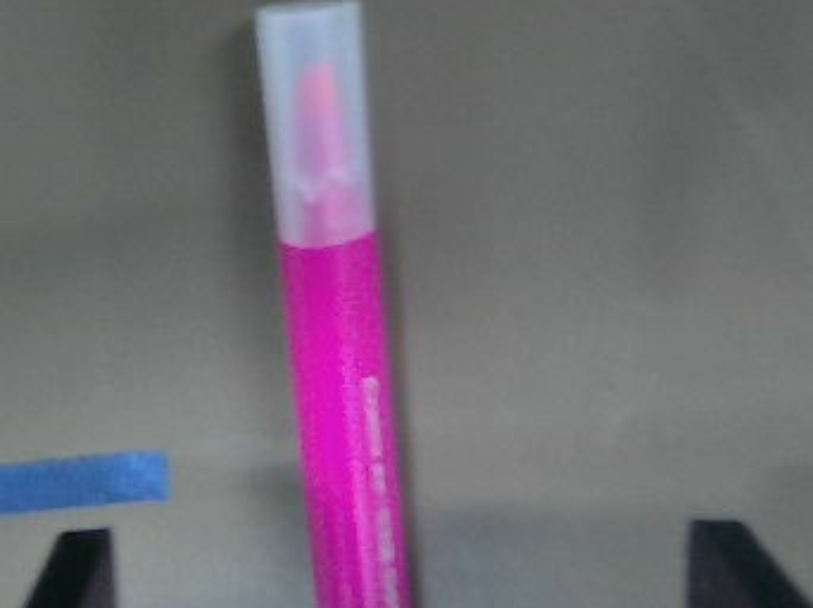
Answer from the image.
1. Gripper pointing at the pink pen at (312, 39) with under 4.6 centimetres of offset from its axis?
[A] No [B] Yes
A
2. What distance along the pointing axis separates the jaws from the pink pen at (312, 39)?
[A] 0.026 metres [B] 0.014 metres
B
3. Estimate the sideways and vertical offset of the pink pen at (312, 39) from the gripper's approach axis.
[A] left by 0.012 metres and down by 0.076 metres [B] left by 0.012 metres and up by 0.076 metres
B
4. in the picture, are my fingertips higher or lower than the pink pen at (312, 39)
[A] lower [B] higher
A
